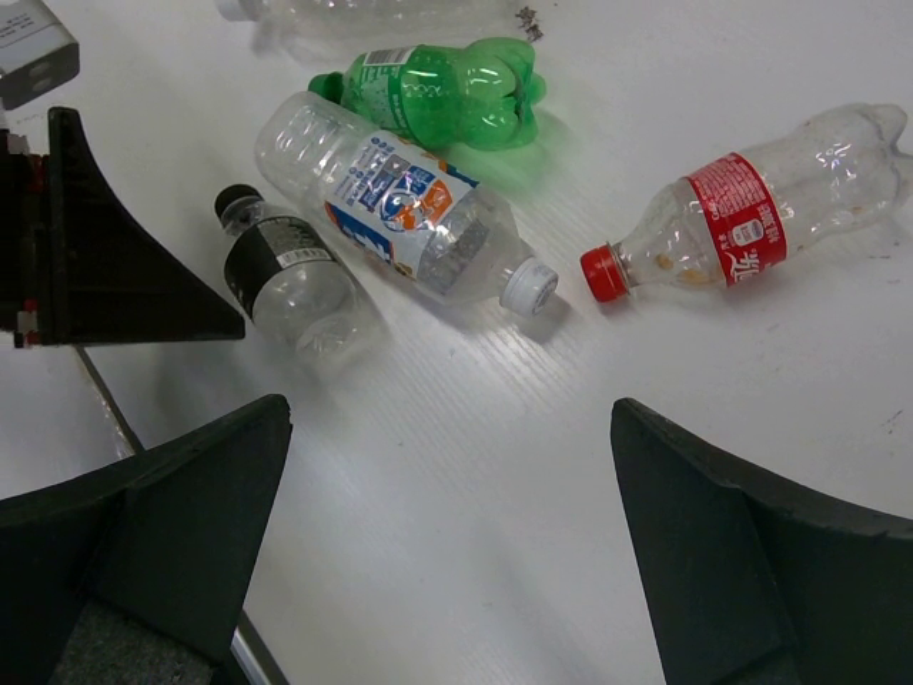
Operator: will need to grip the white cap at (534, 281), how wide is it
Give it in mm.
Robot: 23
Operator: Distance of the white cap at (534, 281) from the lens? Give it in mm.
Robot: 285
